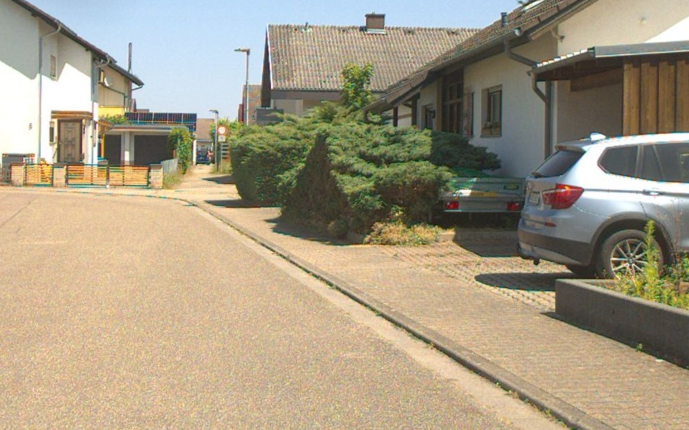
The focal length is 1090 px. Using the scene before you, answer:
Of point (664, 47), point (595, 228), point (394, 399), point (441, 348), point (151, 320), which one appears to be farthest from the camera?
point (664, 47)

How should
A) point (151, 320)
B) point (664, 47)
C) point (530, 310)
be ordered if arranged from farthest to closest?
point (664, 47), point (530, 310), point (151, 320)

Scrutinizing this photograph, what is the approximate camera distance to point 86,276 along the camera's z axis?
42.9 ft

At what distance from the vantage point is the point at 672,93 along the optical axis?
50.7 feet

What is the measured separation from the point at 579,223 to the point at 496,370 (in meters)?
4.45

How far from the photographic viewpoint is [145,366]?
788 cm

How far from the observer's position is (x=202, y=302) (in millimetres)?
11435

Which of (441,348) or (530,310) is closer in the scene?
(441,348)

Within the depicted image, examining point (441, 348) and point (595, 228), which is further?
point (595, 228)

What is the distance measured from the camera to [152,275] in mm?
13369

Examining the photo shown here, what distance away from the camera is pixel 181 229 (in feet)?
69.3

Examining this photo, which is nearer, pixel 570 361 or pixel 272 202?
pixel 570 361

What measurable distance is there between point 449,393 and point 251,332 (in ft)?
8.32

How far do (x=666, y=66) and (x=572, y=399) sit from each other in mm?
9160

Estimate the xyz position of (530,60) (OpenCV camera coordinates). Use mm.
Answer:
(3175, -2513, 18828)

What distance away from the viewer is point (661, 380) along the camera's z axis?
7.82m

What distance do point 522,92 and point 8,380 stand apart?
1539cm

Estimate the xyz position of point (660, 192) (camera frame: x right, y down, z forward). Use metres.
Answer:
(3.44, -0.24, 12.27)

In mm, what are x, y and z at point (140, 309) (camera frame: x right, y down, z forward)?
(-1994, 877, 10634)

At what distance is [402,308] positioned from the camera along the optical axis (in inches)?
438

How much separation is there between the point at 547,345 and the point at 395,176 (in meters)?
9.28

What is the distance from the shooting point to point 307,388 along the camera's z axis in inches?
291

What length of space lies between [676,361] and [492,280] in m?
4.93
